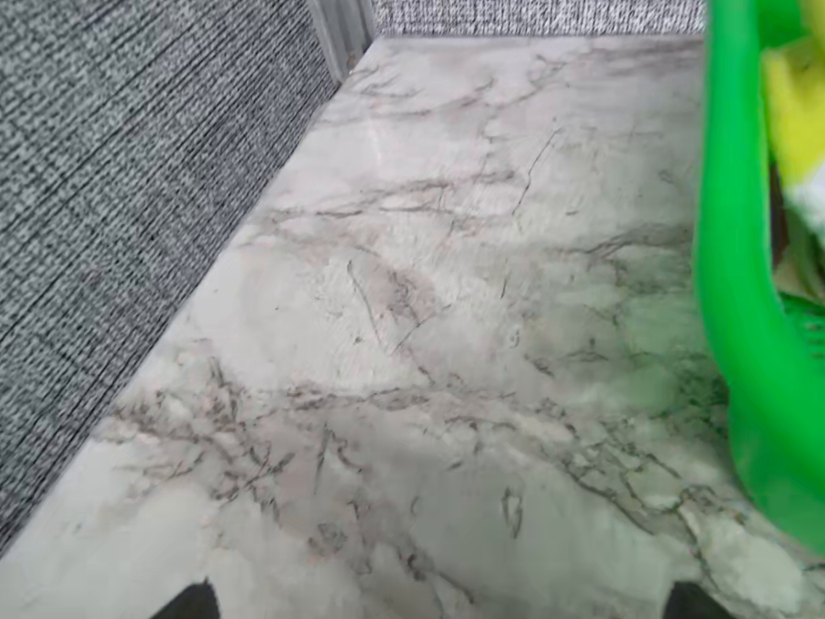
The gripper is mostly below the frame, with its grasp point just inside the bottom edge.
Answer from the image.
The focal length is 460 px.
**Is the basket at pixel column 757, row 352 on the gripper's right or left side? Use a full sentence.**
Compared with the jaws, the basket at pixel column 757, row 352 is off to the right.

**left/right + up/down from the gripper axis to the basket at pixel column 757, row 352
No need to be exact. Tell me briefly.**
Shift 6 cm right and 5 cm up.

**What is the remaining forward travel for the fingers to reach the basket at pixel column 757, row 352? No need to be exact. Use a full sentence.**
In the pointing direction, the distance still to close between the jaws and the basket at pixel column 757, row 352 is 2 cm.

